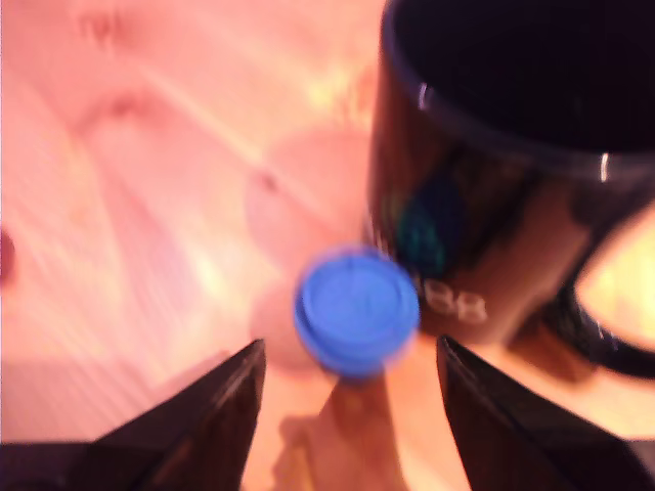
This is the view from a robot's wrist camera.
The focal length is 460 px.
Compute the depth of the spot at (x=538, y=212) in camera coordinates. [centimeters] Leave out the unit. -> 10.4
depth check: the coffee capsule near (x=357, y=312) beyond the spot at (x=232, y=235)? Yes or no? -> No.
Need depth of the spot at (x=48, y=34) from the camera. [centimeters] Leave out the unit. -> 30.0
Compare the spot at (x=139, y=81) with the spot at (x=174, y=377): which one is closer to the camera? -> spot at (x=174, y=377)
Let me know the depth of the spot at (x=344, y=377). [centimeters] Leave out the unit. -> 16.9
